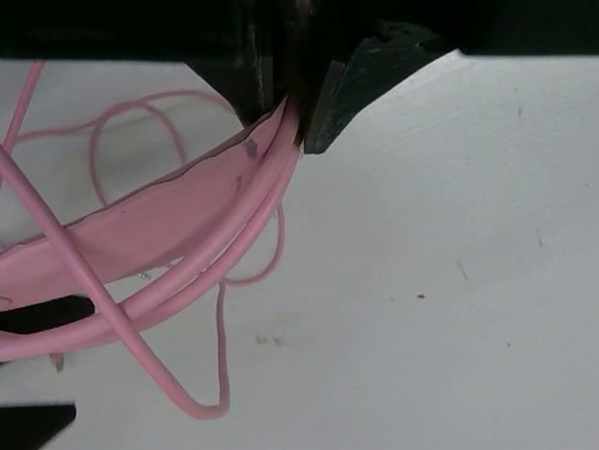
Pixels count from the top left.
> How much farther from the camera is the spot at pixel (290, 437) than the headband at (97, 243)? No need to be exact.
373 mm.
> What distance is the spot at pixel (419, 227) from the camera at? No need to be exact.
420 mm.
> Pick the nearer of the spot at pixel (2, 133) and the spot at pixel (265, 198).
The spot at pixel (265, 198).
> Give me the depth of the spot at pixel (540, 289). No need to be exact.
430 mm.
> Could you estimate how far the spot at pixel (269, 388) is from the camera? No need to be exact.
473 mm.
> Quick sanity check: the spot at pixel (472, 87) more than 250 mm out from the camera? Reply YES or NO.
YES.
